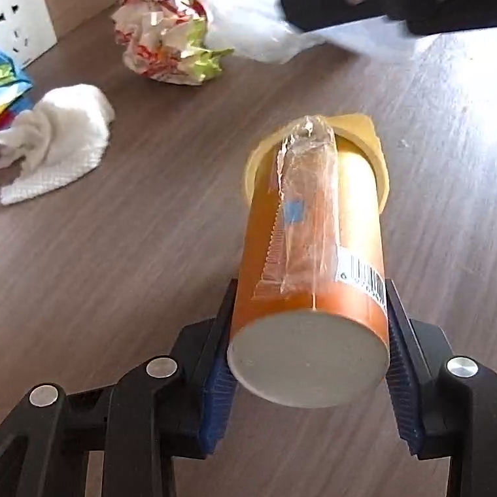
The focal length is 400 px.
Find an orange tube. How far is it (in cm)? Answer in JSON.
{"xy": [361, 223], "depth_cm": 9.8}
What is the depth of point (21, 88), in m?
0.24
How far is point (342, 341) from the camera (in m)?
0.08
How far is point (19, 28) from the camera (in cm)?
28.2
